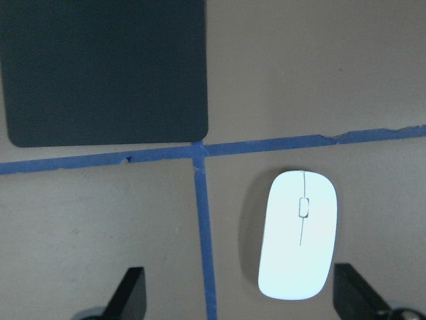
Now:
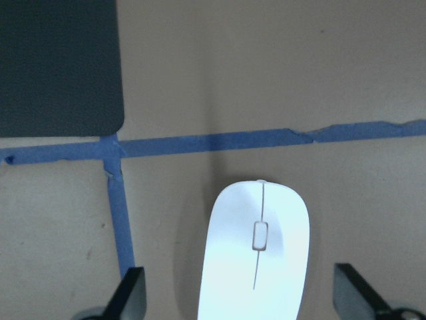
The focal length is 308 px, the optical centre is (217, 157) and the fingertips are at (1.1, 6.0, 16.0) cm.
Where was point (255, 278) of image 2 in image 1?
[301, 237]
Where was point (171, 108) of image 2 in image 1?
[239, 122]
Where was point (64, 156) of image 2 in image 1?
[166, 156]
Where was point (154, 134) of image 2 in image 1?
[228, 140]
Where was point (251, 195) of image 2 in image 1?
[296, 179]
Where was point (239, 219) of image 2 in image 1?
[289, 196]
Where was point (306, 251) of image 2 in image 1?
[335, 218]
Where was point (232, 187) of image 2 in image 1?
[282, 175]
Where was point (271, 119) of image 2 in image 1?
[307, 128]
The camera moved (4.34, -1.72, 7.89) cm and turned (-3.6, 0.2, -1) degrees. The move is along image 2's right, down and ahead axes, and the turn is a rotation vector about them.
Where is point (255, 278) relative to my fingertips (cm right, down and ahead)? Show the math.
Same point in image 1: (301, 237)
Lens distortion: small
Without the rotation = (301, 237) rotated by (3.6, -0.2, 1) degrees = (297, 218)
Disparity in y = 218 - 278 = -60 px
Pixels from centre = 218 - 157 = 61 px
Depth = (focal length × move down - pixels from centre × move ahead) / disparity = (308 × (-1.72) - 61 × 7.89) / (-60) = (-529.76 - 481.29) / (-60) = -1011.05 / (-60) = 16.9 cm
Right of the camera = (x - centre x) × depth / focal length = (255 - 217) × 16.9 / 308 = 2.1 cm
Down from the camera = (y - centre y) × depth / focal length = (278 - 157) × 16.9 / 308 = 6.6 cm
From the fingertips = (right, down, depth) - fingertips = (2.1, 6.6, 16.9) - (1.1, 6.0, 16.0) = (1.0, 0.6, 0.9) cm
Between the fingers? maybe
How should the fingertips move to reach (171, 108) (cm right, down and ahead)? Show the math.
Same point in image 1: (239, 122)
Lens distortion: small
Without the rotation = (239, 122) rotated by (3.6, -0.2, 1) degrees = (239, 103)
Disparity in x = 239 - 171 = 68 px
Pixels from centre = 239 - 217 = 22 px
Depth = (focal length × move right - pixels from centre × move ahead) / disparity = (308 × 4.34 - 22 × 7.89) / 68 = (1336.72 - 173.58) / 68 = 1163.14 / 68 = 17.1 cm
Right of the camera = (x - centre x) × depth / focal length = (171 - 217) × 17.1 / 308 = -2.6 cm
Down from the camera = (y - centre y) × depth / focal length = (108 - 157) × 17.1 / 308 = -2.7 cm
From the fingertips = (right, down, depth) - fingertips = (-2.6, -2.7, 17.1) - (1.1, 6.0, 16.0) = (-3.7, -8.7, 1.1) cm
Between the fingers? no
